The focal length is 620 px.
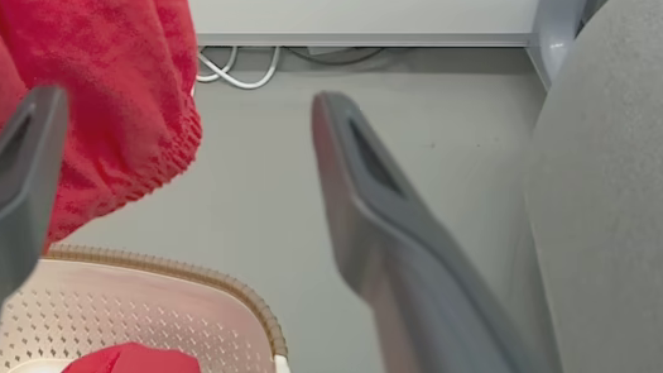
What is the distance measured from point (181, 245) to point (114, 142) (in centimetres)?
56.1

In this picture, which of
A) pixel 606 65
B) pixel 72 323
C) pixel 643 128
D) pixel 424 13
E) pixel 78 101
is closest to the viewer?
pixel 78 101

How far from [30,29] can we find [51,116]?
3.6 cm

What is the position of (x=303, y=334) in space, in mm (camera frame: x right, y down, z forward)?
(-30, 139, 632)

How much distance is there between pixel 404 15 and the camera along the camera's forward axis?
2.632ft

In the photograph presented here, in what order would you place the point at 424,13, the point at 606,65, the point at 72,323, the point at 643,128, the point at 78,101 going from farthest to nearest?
the point at 424,13 → the point at 72,323 → the point at 606,65 → the point at 643,128 → the point at 78,101

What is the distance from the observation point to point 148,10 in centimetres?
12.9

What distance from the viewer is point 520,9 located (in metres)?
0.797

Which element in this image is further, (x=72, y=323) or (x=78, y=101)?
(x=72, y=323)

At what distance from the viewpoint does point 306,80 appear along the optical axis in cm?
88.2

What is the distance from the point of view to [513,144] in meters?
0.811

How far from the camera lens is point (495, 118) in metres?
0.842

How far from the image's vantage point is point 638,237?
0.381m

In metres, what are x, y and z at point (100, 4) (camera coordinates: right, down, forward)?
(-0.047, -0.037, 0.119)

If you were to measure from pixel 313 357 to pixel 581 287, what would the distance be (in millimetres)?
261

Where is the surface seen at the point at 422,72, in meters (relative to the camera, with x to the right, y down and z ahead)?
(0.125, -0.160, 0.902)

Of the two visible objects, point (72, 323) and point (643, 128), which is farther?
point (72, 323)

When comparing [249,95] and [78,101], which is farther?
[249,95]

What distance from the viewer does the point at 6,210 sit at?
0.075m

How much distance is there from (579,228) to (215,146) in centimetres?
45.4

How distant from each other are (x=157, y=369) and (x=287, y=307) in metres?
0.200

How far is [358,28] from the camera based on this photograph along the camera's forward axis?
816mm

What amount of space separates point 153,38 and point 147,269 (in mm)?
373
